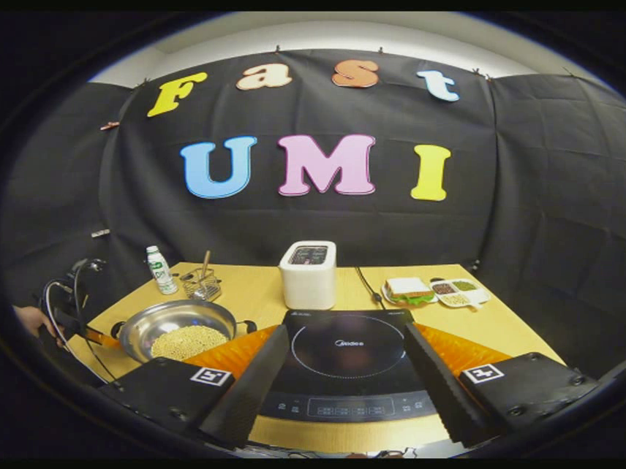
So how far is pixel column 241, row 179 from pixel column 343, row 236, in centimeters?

48.3

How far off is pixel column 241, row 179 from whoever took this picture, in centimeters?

81.6

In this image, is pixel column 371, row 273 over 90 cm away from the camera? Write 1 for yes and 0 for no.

0

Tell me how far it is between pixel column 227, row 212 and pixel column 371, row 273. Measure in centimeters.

62.8

